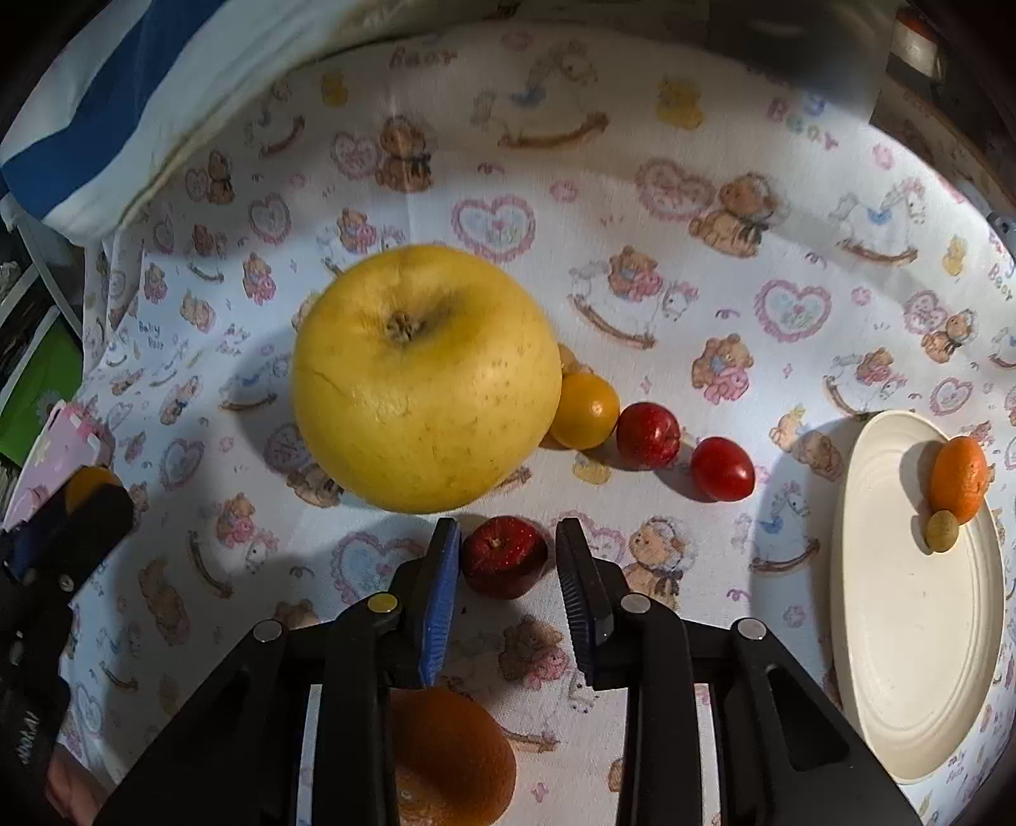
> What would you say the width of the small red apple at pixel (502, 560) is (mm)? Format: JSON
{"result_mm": 27}
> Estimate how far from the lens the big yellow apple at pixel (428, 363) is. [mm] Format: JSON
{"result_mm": 89}
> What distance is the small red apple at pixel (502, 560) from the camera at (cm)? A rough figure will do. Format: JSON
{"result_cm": 11}
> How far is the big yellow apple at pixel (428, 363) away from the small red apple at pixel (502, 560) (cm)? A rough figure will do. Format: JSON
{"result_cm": 6}
